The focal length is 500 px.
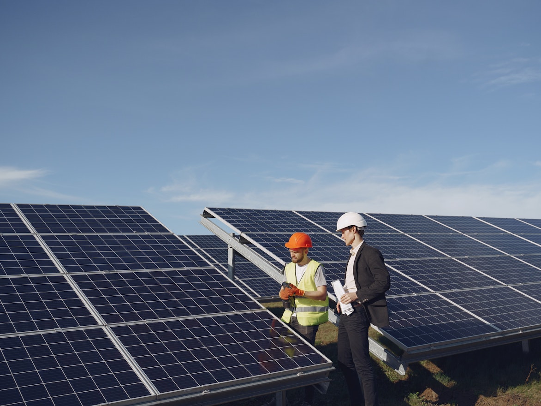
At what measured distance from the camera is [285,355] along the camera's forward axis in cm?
779

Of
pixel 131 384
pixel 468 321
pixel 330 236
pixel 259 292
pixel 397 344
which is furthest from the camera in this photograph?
pixel 259 292

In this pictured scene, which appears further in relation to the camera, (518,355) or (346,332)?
(518,355)

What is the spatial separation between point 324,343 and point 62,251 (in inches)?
286

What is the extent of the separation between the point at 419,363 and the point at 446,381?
3.29ft

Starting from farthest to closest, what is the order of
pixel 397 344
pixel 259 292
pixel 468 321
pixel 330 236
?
pixel 259 292 → pixel 330 236 → pixel 468 321 → pixel 397 344

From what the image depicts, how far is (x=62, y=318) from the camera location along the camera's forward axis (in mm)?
7625

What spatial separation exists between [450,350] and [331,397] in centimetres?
256

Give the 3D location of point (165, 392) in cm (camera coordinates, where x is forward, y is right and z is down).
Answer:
(640, -134, 243)

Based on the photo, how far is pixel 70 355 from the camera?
269 inches

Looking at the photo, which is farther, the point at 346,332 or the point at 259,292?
the point at 259,292

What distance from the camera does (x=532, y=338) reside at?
12.8 metres

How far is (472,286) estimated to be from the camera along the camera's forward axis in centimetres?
1330

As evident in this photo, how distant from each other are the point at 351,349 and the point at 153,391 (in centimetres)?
306

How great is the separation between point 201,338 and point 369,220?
1115 cm

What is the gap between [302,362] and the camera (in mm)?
7702

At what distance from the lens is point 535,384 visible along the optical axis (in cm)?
1105

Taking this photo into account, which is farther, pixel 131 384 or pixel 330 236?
pixel 330 236

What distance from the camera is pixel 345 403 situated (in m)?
9.65

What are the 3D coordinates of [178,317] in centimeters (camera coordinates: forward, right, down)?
(830, -153, 190)

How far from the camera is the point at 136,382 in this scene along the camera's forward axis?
21.5 feet

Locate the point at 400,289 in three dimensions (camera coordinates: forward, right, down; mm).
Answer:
(11853, 3096, 2071)

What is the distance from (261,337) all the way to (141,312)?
202 cm
